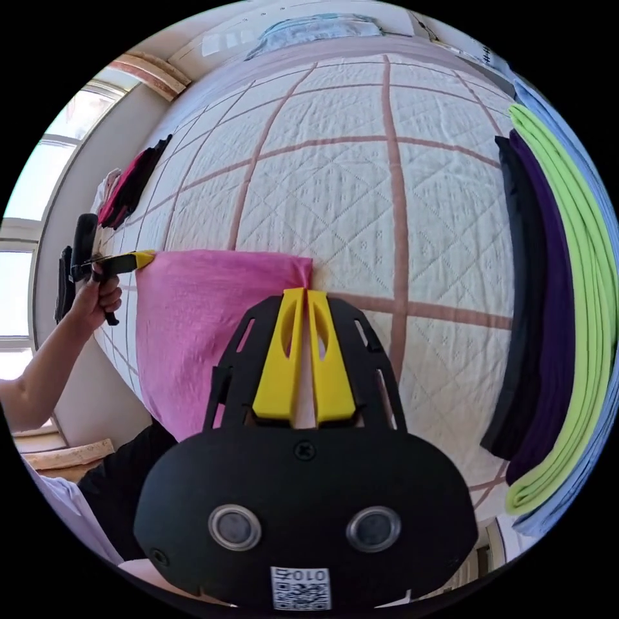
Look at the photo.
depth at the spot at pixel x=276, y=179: 17.4 cm
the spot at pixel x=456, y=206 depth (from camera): 11.6 cm
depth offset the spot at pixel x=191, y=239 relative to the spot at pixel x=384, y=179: 8.1 cm
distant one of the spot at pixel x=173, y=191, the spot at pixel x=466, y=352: the spot at pixel x=173, y=191
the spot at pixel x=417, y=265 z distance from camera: 13.2 cm
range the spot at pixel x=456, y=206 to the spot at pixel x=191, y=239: 32.8 cm
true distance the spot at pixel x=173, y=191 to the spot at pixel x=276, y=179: 26.8 cm
